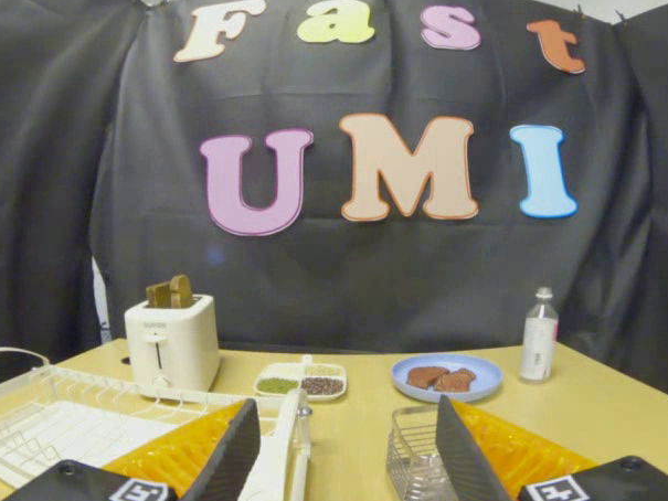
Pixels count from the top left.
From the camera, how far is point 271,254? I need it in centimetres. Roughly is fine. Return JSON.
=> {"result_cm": 95}
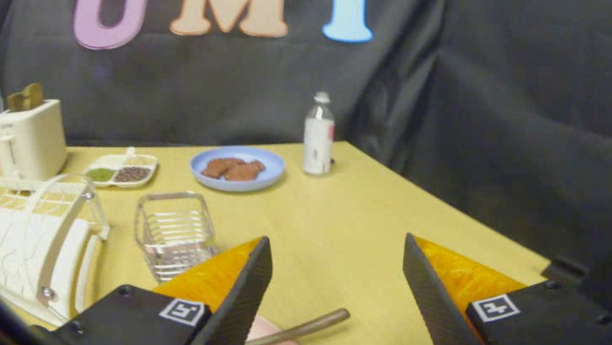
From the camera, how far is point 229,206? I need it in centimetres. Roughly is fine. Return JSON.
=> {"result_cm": 47}
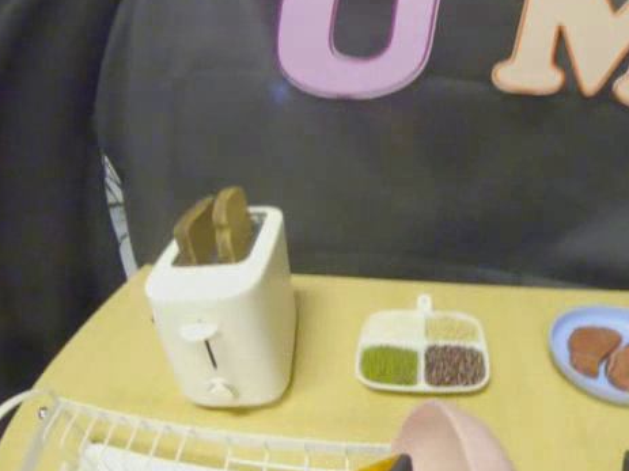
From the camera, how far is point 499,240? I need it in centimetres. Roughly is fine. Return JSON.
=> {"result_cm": 78}
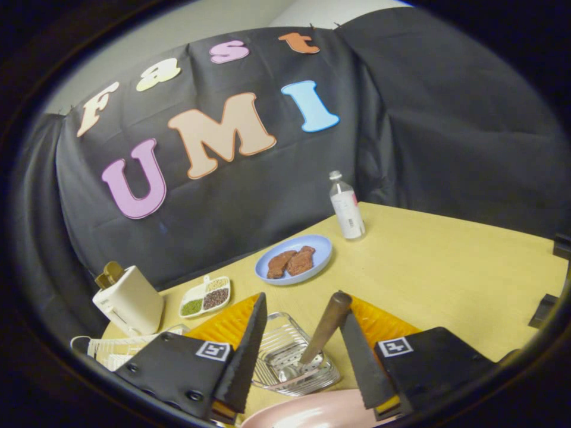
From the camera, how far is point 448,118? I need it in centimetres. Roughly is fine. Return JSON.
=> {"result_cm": 52}
